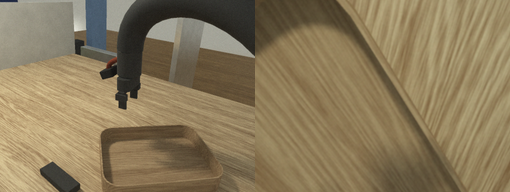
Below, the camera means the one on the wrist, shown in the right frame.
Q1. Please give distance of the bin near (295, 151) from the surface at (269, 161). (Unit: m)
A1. roughly 0.03 meters

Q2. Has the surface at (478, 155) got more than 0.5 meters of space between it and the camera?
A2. No.

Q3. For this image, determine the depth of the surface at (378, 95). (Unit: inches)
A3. Its depth is about 9 inches.

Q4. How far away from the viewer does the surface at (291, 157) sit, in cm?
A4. 24 centimeters or so.

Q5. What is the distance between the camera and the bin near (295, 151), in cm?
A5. About 24 centimeters.

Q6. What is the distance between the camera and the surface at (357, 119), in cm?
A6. Depth: 23 centimeters.

